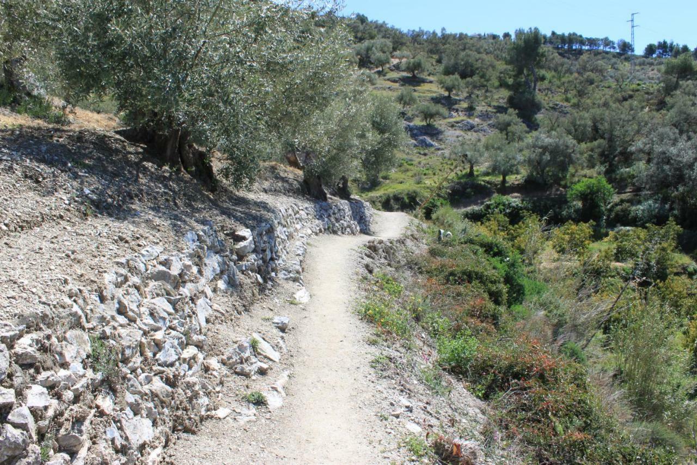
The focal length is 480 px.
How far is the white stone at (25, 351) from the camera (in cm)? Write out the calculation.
Edges: (26, 334), (26, 365)
Real span ~ 26.2 cm
Span in the image = 365 - 334 = 31 px
Distance from the camera = focal length * real span / span in the image = 480 * 26.2 / 31 = 405.7 cm
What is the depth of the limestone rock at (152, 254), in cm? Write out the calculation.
Edges: (141, 258), (161, 248)
Real span ~ 33.3 cm
Span in the image = sqrt((161 - 141)**2 + (258 - 248)**2) = 22 px
Distance from the camera = focal length * real span / span in the image = 480 * 33.3 / 22 = 726.5 cm
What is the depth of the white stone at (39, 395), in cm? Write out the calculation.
Edges: (38, 384), (38, 409)
Real span ~ 20.0 cm
Span in the image = 409 - 384 = 25 px
Distance from the camera = focal length * real span / span in the image = 480 * 20.0 / 25 = 384.0 cm
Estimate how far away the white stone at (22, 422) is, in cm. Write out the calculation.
Edges: (6, 418), (36, 440)
Real span ~ 29.2 cm
Span in the image = sqrt((36 - 6)**2 + (440 - 418)**2) = 37 px
Distance from the camera = focal length * real span / span in the image = 480 * 29.2 / 37 = 378.8 cm
